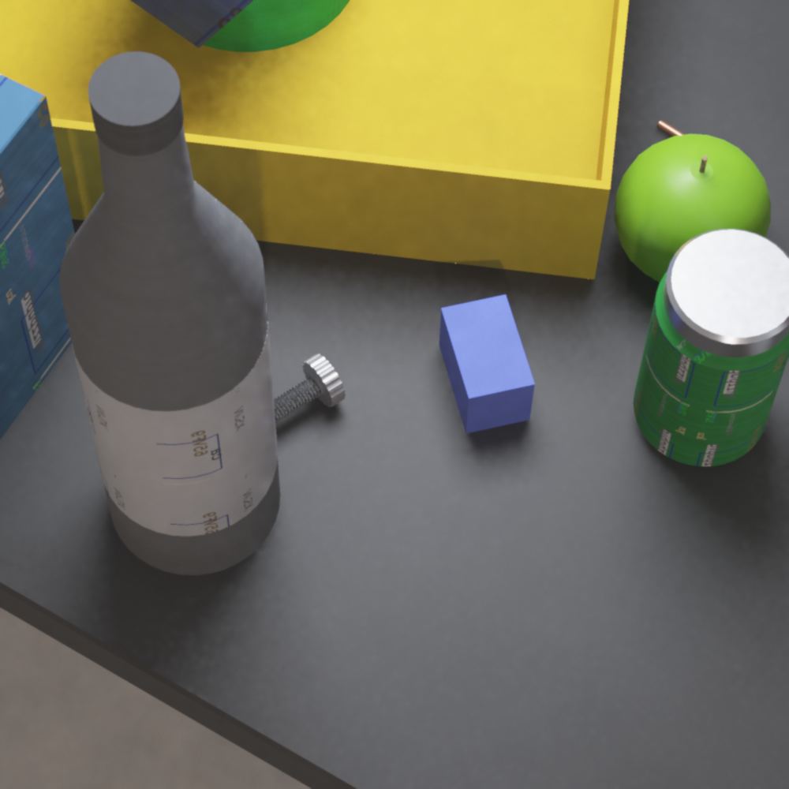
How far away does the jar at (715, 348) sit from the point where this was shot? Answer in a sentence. It's about 35.6 inches away.
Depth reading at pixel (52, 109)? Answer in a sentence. It's roughly 42.6 inches from the lens.
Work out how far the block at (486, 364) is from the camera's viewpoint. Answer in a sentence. The block at (486, 364) sits about 38.6 inches away.
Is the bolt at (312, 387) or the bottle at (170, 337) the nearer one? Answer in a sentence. The bottle is nearer.
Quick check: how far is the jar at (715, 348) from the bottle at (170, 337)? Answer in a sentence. They're about 9.4 inches apart.
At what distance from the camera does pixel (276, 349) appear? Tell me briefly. About 40.2 inches.
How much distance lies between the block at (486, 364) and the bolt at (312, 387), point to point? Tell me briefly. Roughly 3.1 inches in a straight line.
